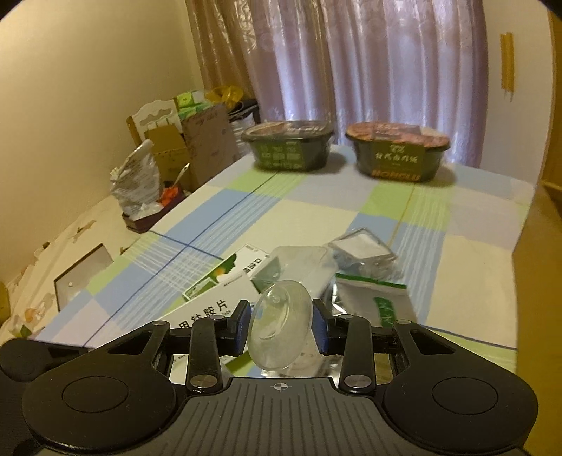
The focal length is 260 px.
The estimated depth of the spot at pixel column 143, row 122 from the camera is 47 inches.
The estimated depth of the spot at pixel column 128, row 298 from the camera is 13 inches.
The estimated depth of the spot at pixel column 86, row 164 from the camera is 49 inches.
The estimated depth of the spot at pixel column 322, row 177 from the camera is 20 inches.
